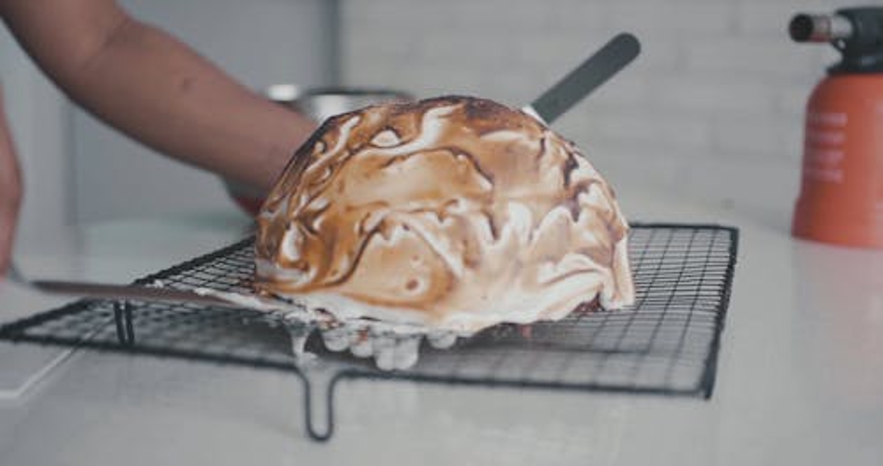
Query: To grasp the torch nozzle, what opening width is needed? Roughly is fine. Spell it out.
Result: nineteen millimetres
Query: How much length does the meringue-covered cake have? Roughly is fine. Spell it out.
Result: one hundred ninety-four millimetres
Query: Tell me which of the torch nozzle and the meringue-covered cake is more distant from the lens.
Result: the torch nozzle
